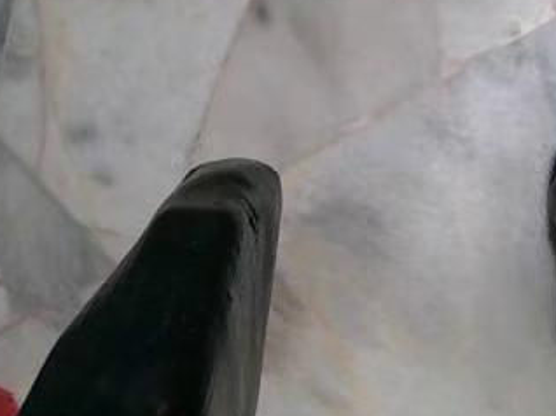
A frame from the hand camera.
<question>How far does the pale marble floor at (383,56) lie from the point of view of this shot in meters? No need to be exact.</question>
<answer>0.62m</answer>
<question>how far away is the pale marble floor at (383,56) from the surface at (284,83)
I need it in meters. No need to be exact.</question>
<answer>0.10m</answer>
<question>Please tell me the depth of the surface at (320,152) as seen from the camera. I need it in meters. No need to be exact.</question>
<answer>0.64m</answer>
<question>Find the real distance, not the image one, between the surface at (172,138) and the surface at (273,145). I need it in meters. No need to be exact.</question>
<answer>0.10m</answer>
<question>Need depth of the surface at (273,145) from the camera. I need it in meters. No need to be exact.</question>
<answer>0.66m</answer>
<question>What's the distance from my viewpoint to the surface at (284,83) in meters? No need to be exact.</question>
<answer>0.65m</answer>
<question>distance from camera to the surface at (553,30) in meters? No need to be exact.</question>
<answer>0.57m</answer>
<question>How far from the camera would you say the surface at (352,159) is in meters? No need to be exact.</question>
<answer>0.63m</answer>
